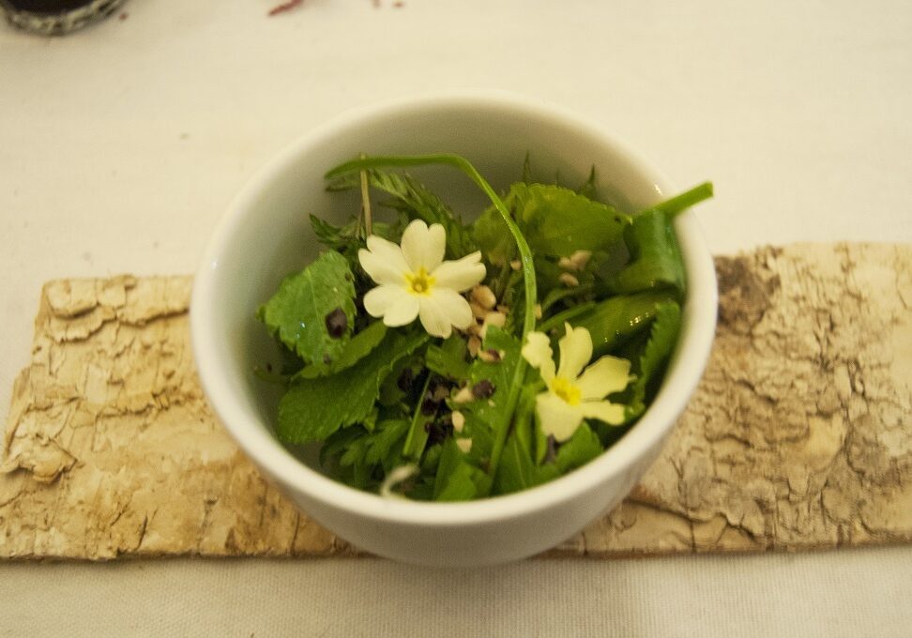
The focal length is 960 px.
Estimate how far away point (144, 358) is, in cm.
29.6
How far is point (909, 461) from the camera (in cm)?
27.1
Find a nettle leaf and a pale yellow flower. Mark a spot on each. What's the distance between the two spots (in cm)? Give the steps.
Nettle leaf: at (341, 392), depth ≈ 23.4 cm
Pale yellow flower: at (419, 280), depth ≈ 24.2 cm
Offset across the image ≈ 3.4 cm
Depth offset = 24.2 − 23.4 = 0.8 cm
Straight-line distance = √(offset across the image² + depth offset²) = √(3.4² + 0.8²) = 3.5 cm
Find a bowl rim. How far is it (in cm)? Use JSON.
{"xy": [486, 506], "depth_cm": 19.4}
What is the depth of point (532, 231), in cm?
24.5
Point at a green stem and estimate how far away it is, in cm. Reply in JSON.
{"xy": [523, 260], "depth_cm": 23.5}
